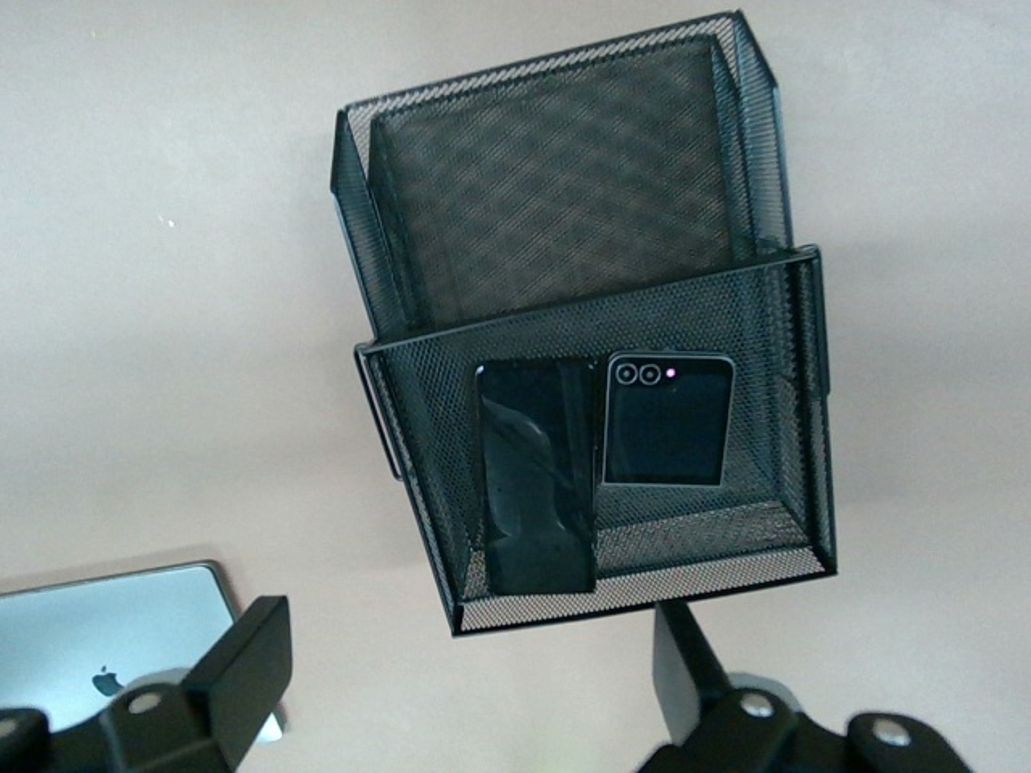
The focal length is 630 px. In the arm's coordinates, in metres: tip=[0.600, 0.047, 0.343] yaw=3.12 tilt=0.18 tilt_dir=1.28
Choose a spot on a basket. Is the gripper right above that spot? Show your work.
Basket: pixel (566, 177)
Spot straight below the gripper: (514, 387)
Error right in the picture ≈ 0.032 m
Error up in the picture ≈ 0.121 m
Picture right, in the arm's axes = (cos(yaw), sin(yaw)) = (cos(3.12), sin(3.12)) = (-1.000, 0.022)
Picture up, in the arm's axes = (-sin(yaw), cos(yaw)) = (-0.022, -1.000)
Move = error right * picture right + error up * picture up = 0.032 * (-1.000, 0.022) + 0.121 * (-0.022, -1.000) = (-0.035, -0.120) m
New position = tip + move = (0.600, 0.047) + (-0.035, -0.120) = (0.565, -0.073) m
Length of the move = sqrt((-0.035)^2 + (-0.120)^2) = 0.125 m
Lined up (within 0.02 m)? 0.125 >= 0.02, so no
